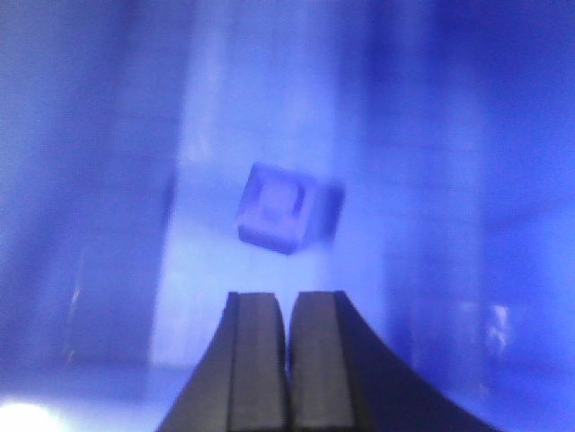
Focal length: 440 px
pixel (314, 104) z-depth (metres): 0.391
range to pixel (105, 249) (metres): 0.331
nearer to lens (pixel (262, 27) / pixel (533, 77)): pixel (533, 77)
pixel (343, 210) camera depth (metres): 0.360
